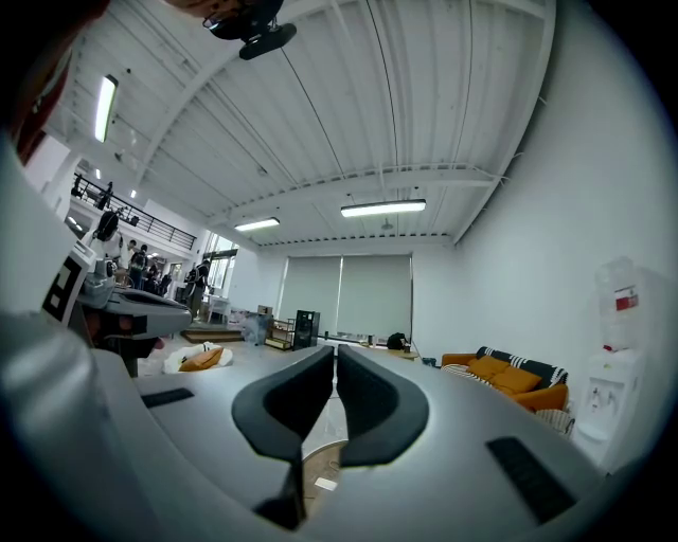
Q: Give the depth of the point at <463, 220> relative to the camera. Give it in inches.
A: Approx. 96.9 in.
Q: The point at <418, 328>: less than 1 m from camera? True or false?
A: False.
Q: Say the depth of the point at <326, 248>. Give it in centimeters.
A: Approx. 407.0 cm.
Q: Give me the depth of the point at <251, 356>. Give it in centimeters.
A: Approx. 257.3 cm.
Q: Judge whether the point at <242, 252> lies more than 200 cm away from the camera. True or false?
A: True.
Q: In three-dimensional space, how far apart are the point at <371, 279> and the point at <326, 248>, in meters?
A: Approx. 1.384 m.
